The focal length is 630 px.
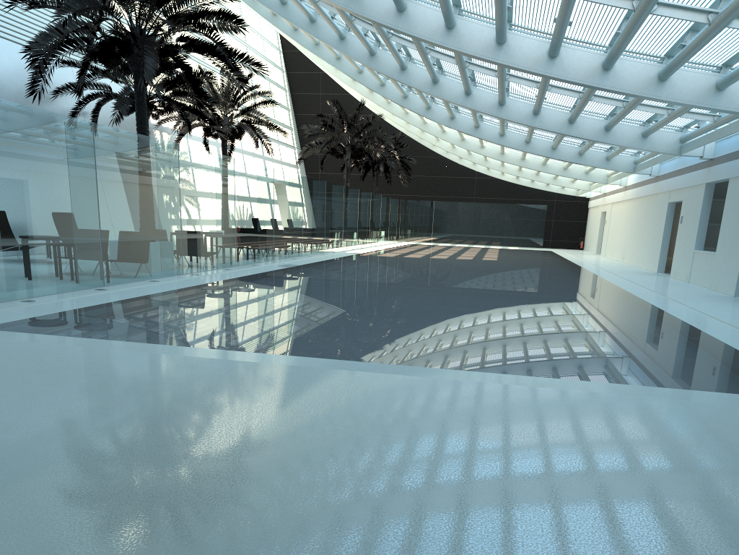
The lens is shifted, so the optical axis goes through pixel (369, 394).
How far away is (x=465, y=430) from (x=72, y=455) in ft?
7.78

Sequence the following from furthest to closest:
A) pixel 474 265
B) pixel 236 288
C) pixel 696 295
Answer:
pixel 474 265 → pixel 696 295 → pixel 236 288

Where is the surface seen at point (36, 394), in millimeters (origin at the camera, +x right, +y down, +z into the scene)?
(-2398, 1, 4530)

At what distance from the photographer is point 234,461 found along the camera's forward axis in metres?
3.47

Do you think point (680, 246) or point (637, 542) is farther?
point (680, 246)

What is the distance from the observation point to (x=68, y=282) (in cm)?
999

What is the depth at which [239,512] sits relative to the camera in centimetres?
288

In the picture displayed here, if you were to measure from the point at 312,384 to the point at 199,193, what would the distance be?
10410 millimetres

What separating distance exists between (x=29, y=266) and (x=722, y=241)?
14.8m

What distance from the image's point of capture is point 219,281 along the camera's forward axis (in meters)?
13.0

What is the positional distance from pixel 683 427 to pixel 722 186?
55.6 feet

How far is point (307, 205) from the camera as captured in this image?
21.7 m

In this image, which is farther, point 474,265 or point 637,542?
point 474,265

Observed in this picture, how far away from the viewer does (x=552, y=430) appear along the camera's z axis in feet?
13.9

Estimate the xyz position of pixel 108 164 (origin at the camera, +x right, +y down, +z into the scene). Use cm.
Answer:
(-445, -392, 1072)

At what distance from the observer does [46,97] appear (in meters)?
18.7

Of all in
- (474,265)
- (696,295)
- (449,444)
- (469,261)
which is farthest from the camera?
(469,261)

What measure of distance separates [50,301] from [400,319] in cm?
505

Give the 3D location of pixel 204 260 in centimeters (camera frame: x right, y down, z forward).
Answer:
(-381, -310, 1453)

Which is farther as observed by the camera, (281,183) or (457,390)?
(281,183)

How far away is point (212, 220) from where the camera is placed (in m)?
14.7

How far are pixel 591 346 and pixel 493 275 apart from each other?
10.4 meters

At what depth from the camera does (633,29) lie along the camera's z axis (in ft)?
28.7
